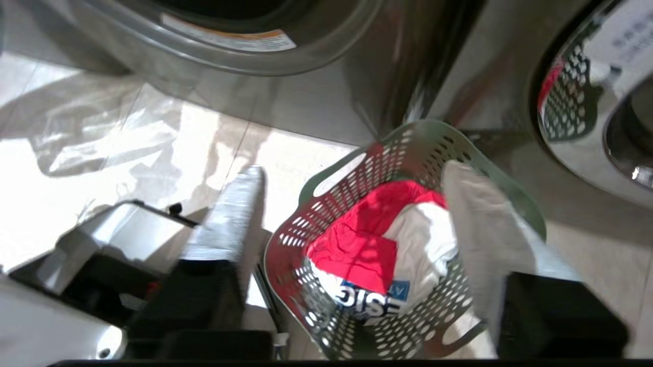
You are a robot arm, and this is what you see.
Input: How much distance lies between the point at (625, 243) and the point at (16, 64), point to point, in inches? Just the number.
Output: 64
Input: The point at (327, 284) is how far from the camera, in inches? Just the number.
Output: 27
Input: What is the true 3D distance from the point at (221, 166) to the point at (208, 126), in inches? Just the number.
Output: 4
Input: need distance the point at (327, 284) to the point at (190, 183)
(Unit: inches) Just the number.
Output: 17
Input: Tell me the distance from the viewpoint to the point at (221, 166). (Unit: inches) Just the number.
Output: 33
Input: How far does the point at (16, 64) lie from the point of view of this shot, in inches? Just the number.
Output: 37
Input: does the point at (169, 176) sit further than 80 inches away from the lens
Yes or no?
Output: no
